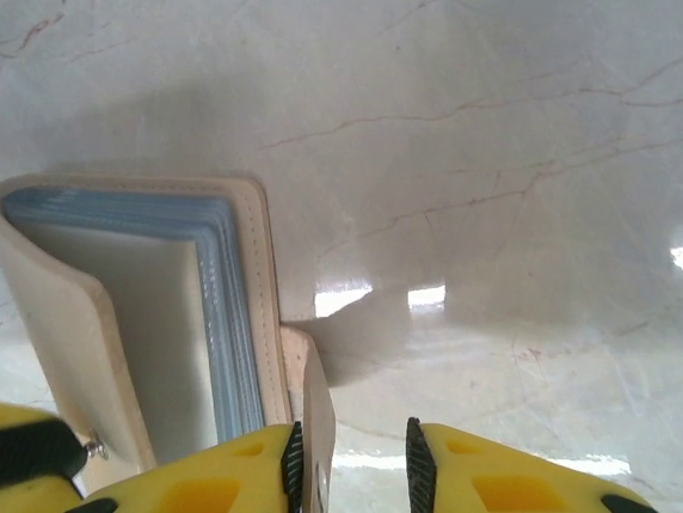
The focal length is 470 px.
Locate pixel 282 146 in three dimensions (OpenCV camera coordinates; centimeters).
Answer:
(-1.4, -2.5, 10.8)

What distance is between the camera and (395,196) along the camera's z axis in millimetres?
105

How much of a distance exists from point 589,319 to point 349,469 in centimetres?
8.5

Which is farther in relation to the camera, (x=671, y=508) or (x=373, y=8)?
(x=671, y=508)

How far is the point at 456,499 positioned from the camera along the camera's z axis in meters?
0.061

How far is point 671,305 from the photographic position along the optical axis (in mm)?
96

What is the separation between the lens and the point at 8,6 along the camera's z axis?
0.116 m

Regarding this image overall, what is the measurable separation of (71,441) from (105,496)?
0.189 feet

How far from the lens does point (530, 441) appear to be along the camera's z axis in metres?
0.120

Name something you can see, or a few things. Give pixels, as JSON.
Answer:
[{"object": "card holder", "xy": [114, 329]}]

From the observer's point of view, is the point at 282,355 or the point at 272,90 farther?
the point at 282,355

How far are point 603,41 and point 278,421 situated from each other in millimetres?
124

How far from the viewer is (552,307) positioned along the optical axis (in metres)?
0.104

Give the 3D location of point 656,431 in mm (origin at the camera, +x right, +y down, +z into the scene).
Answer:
(74, 41, 107)

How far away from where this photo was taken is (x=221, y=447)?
7.7 centimetres

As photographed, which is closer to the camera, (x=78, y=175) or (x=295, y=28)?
(x=295, y=28)

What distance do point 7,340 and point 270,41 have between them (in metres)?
0.151

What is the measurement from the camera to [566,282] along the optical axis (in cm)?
10.0
